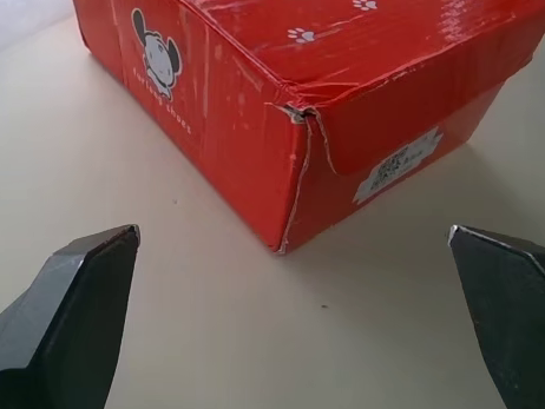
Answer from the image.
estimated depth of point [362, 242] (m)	0.18
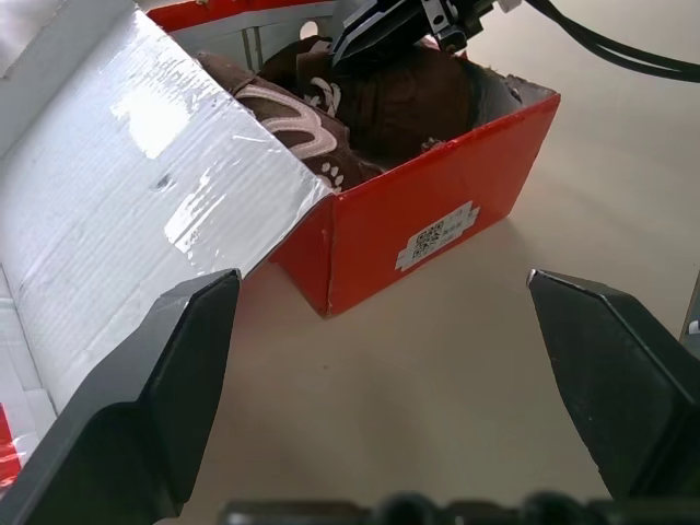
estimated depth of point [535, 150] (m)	0.19
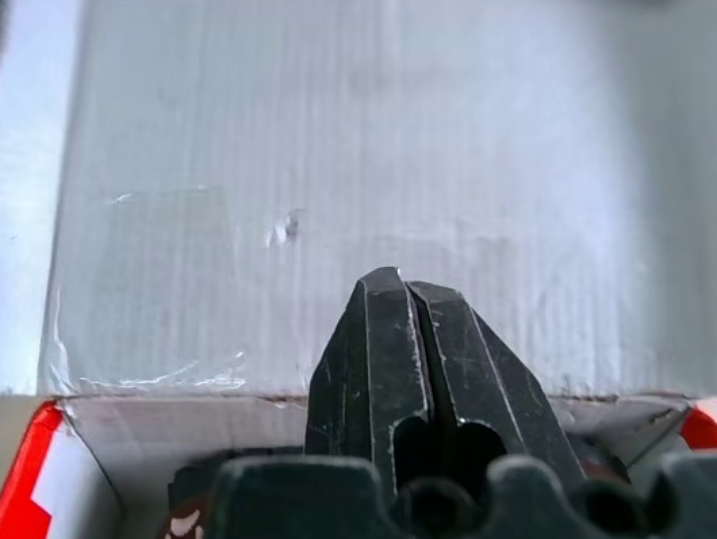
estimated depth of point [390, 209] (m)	0.19
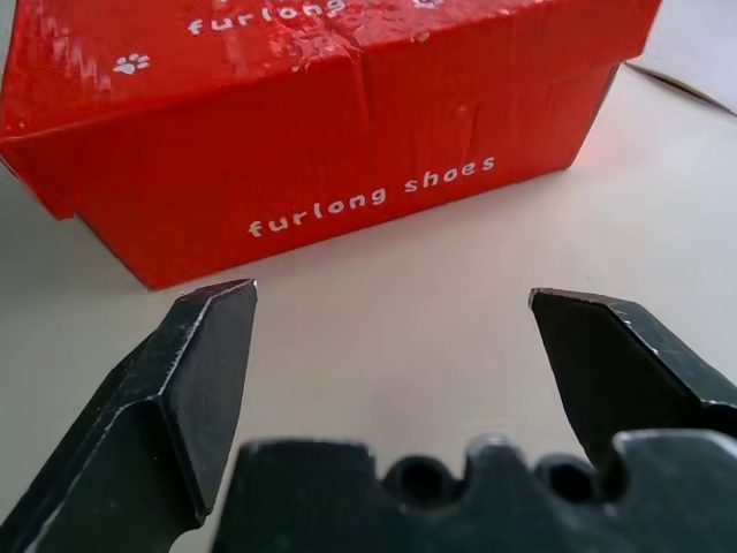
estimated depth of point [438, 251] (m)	0.20
